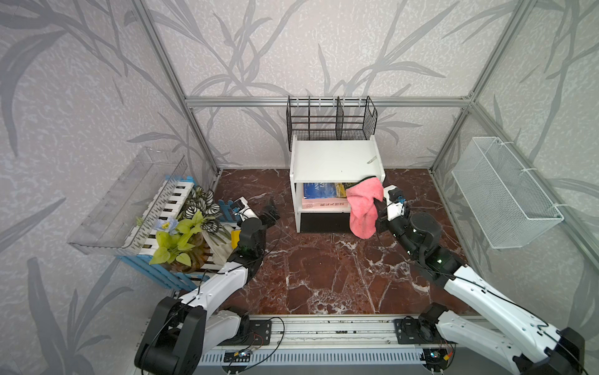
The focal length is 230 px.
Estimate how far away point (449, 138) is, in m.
1.102
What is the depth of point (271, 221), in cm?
76.0
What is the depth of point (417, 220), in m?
0.534
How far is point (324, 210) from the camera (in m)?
0.855
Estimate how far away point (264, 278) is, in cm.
86.9
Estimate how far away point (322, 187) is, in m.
0.862
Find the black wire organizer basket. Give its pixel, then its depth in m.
(355, 117), 1.048 m
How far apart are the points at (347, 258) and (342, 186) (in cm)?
29.5
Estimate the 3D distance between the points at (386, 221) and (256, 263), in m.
0.379
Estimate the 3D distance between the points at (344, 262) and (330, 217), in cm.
20.5
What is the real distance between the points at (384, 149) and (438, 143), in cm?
26.7
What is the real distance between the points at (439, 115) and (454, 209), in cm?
45.5
